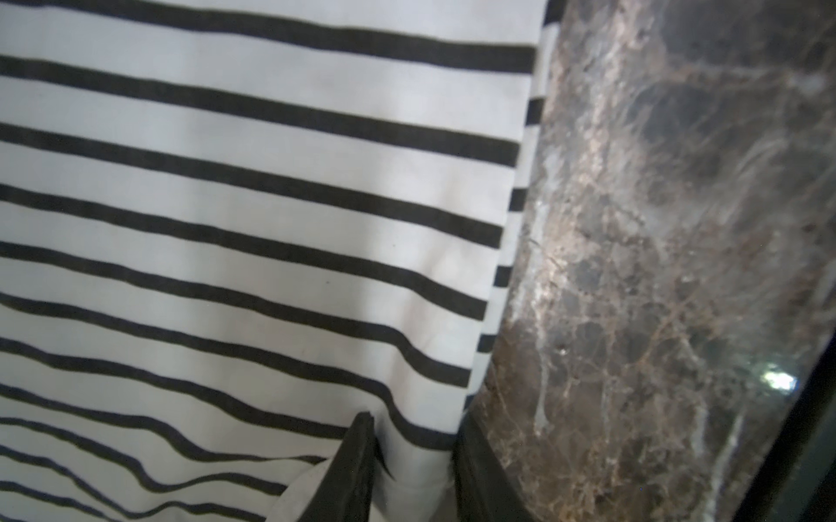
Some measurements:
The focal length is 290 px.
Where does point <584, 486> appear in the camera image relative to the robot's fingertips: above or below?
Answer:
Below
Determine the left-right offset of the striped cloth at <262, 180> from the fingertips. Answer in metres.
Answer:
Left 0.042 m
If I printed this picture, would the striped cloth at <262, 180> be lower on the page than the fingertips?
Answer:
No
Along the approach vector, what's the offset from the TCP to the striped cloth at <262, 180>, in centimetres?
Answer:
About 1.9 cm
